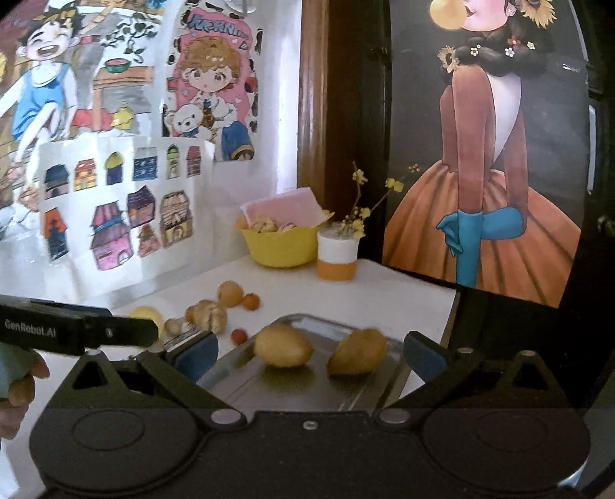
depth reading for the metal tray seen at [308, 391]: 11.7 inches
range delta pixel [271, 66] minus pixel [364, 366]: 11.7 inches
estimated 3D distance, the metal tray seen at [308, 391] to pixel [271, 66]: 28.3 inches
pixel [505, 347] minus pixel [80, 196] depth: 15.3 inches
